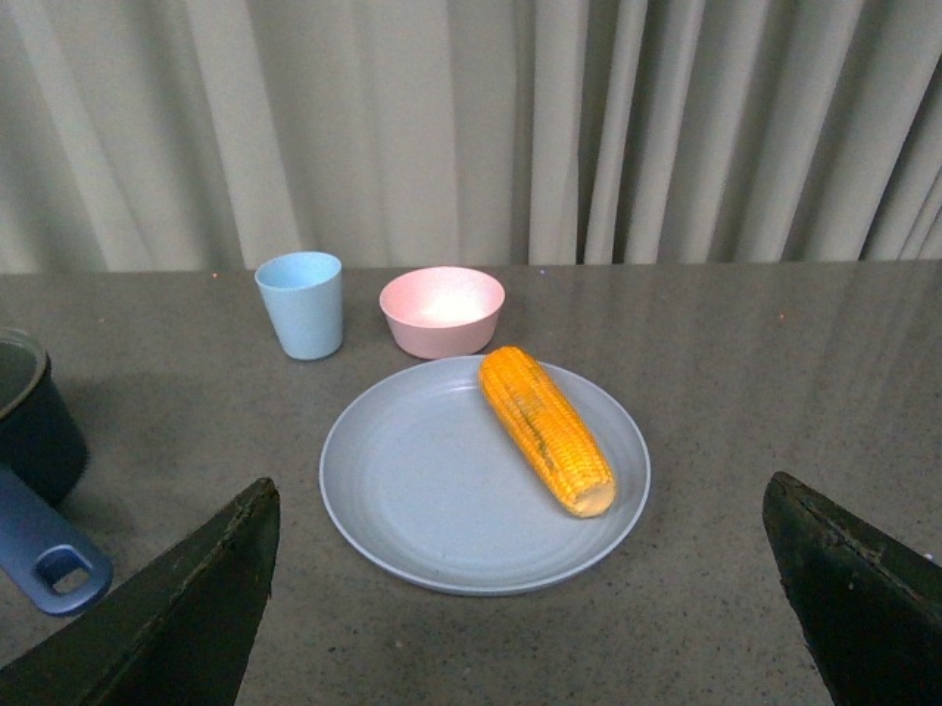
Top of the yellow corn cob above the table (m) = 0.054
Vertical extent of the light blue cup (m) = 0.084
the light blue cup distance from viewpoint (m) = 0.499
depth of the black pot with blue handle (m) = 0.395
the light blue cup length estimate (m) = 0.103
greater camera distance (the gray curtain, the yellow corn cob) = gray curtain
